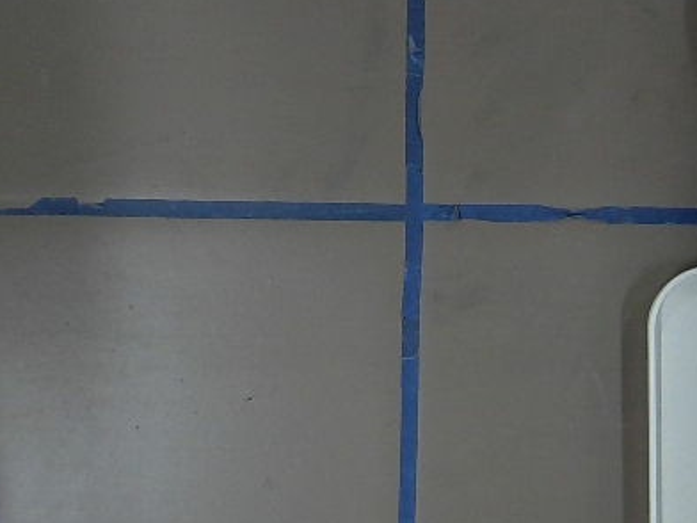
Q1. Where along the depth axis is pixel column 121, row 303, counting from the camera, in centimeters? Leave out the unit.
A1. 48.3

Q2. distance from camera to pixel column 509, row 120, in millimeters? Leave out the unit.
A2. 468

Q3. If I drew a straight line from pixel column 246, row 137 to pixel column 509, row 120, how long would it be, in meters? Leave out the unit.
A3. 0.150

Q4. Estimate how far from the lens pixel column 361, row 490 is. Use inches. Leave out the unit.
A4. 19.2

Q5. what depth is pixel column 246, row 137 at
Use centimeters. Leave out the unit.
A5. 47.5

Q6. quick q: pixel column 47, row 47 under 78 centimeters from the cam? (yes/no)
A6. Yes

